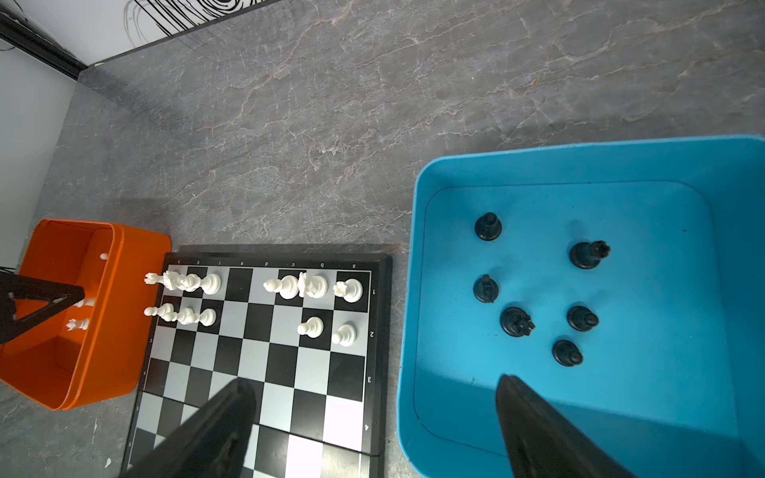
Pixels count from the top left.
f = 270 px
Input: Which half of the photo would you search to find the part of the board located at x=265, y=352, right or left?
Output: left
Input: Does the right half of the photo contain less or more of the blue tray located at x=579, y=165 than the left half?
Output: more
